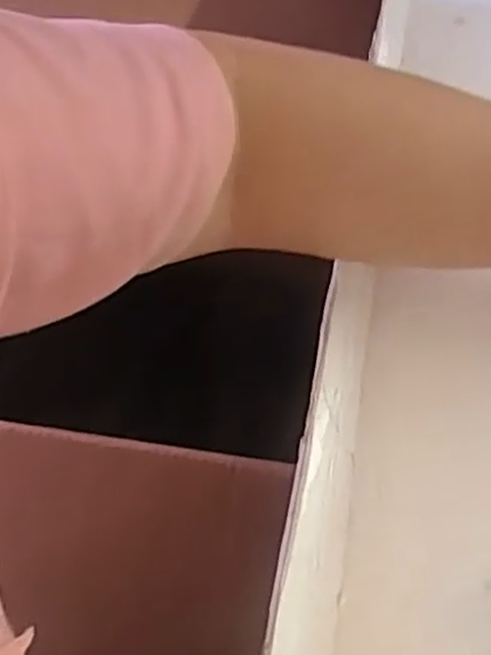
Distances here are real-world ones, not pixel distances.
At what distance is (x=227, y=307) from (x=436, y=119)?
45.4 cm

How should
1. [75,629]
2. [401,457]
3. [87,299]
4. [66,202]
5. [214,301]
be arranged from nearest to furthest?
[66,202]
[87,299]
[401,457]
[75,629]
[214,301]

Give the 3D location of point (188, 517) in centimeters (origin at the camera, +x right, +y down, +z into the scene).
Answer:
(-4.1, 14.4, 59.9)

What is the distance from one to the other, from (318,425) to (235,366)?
0.441 metres

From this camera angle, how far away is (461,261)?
0.333 meters

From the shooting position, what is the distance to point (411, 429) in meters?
0.323

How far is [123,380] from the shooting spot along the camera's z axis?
77.9cm

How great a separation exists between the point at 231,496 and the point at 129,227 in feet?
1.217

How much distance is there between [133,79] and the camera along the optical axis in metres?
0.258

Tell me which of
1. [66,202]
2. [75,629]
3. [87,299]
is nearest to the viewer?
[66,202]

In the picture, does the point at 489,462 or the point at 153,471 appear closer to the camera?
the point at 489,462

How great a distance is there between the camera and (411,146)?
309mm

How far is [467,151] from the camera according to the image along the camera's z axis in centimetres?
30.5

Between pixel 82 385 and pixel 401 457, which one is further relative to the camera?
pixel 82 385

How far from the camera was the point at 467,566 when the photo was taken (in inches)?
11.53

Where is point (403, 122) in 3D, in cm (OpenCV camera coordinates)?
(6.4, -8.3, 30.4)

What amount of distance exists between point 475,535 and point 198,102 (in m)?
0.195

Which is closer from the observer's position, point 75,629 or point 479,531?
point 479,531

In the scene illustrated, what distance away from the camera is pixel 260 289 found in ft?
2.383

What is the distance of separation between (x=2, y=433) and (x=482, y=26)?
1.515ft

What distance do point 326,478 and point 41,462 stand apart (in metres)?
0.364

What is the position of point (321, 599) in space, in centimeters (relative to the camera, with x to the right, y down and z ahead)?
(2.9, 10.2, 29.1)

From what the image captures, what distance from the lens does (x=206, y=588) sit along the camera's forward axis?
58.5cm
